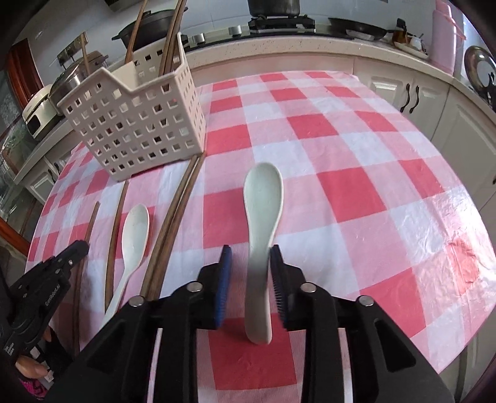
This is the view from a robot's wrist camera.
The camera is 13.9 centimetres above the table.
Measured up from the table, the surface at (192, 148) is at 1.7 centimetres.
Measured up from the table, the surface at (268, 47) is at 7.3 centimetres.
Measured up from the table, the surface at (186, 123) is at 5.1 centimetres.
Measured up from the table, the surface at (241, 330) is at 0.0 centimetres.
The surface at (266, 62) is 2.9 centimetres above the table.
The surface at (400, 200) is 0.0 centimetres above the table.
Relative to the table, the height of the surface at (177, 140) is 3.3 centimetres.
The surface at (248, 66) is 2.5 centimetres above the table.
